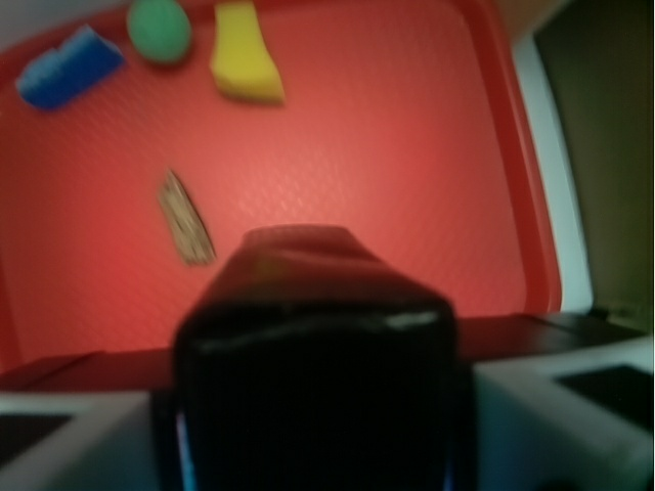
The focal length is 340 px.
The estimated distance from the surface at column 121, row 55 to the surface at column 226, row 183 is 11.9 cm.
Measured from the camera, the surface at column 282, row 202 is 23.4 cm away.
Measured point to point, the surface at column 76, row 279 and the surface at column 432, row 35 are 31.1 cm apart.
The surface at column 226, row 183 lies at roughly 23.2 cm from the camera.
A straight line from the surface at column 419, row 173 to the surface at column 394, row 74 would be 7.4 cm long.
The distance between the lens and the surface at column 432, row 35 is 24.0 cm.
